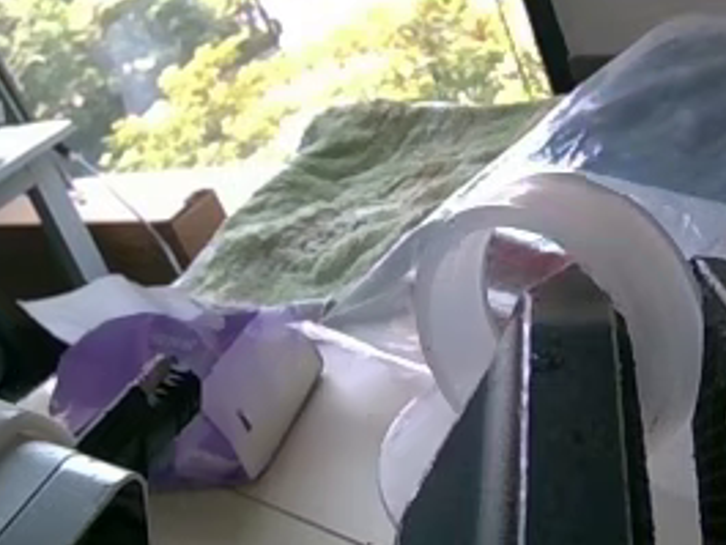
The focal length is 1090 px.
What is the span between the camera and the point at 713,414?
8.3 cm

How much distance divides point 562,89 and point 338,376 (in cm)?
59.0

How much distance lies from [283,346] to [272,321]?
0.048 ft

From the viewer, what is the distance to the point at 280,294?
2.288 ft

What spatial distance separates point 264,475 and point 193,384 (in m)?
0.374

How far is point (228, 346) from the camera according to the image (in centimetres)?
54.4

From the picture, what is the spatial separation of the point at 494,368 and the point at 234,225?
74.6 centimetres

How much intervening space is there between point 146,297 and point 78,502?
42.1 cm

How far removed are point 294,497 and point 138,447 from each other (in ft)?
1.151

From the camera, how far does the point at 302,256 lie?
29.19 inches

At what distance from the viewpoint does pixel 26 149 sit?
142.6 cm

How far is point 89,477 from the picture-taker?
0.150 meters

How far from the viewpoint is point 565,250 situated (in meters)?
0.108

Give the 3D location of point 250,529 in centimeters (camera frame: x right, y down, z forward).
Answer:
(-5.1, 12.0, 51.9)

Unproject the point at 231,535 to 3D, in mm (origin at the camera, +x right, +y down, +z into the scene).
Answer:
(-60, 123, 521)

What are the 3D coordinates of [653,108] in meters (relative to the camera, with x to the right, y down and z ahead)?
(0.153, -0.086, 0.559)

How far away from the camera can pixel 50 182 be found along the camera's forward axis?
1.474 meters

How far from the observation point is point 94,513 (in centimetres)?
14.7
